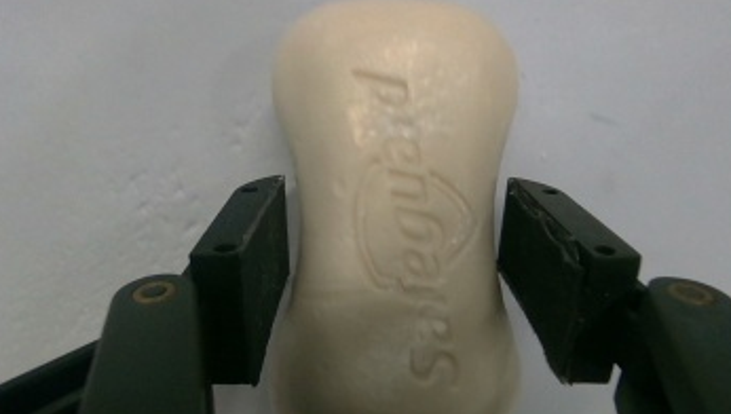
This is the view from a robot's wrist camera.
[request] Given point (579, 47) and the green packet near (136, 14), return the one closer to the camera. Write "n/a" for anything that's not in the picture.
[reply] n/a
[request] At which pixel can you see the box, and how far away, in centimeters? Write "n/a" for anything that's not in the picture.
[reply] n/a
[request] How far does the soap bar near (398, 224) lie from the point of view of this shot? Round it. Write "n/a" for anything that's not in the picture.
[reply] 8 cm
